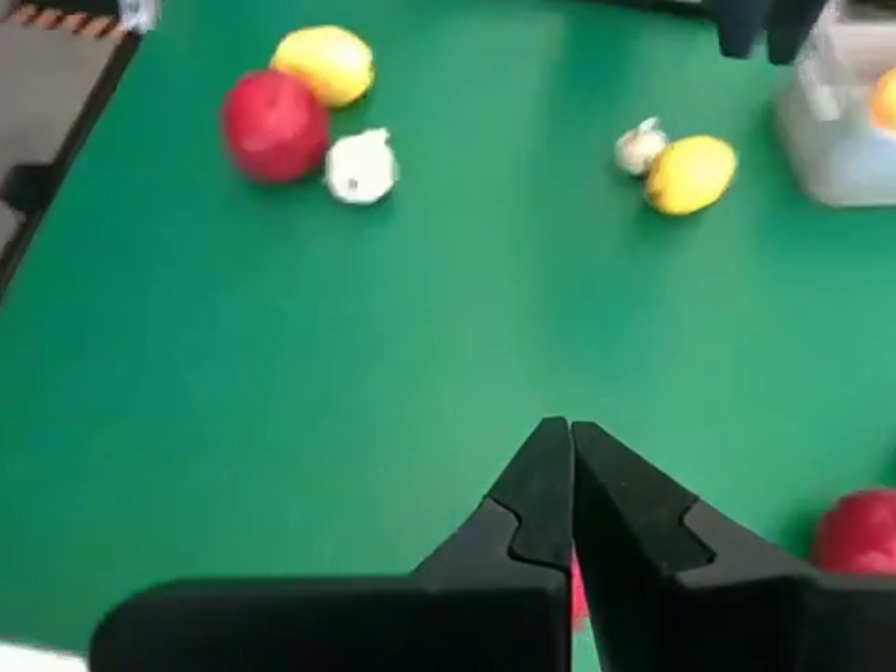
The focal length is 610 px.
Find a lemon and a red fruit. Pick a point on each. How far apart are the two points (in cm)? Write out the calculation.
Lemon: pixel (693, 166), depth ≈ 40.9 cm
Red fruit: pixel (275, 115), depth ≈ 37.3 cm
Offset across the image ≈ 26.8 cm
Depth offset = 40.9 - 37.3 = 3.6 cm
Total distance = sqrt(offset across the image^2 + depth offset^2) = sqrt(26.8^2 + 3.6^2) = 27.0 cm
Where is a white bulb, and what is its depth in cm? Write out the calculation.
Pixel: (360, 160)
Edge pixels: (327, 178), (394, 160)
Span in the image = sqrt((394 - 327)^2 + (178 - 160)^2) = 69 px
Physical span ≈ 4.5 cm
Distance = focal length * physical span / span in the image = 610 * 4.5 / 69 = 39.8 cm
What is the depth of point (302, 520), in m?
0.328
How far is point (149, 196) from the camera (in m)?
0.405
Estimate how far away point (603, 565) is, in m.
0.080
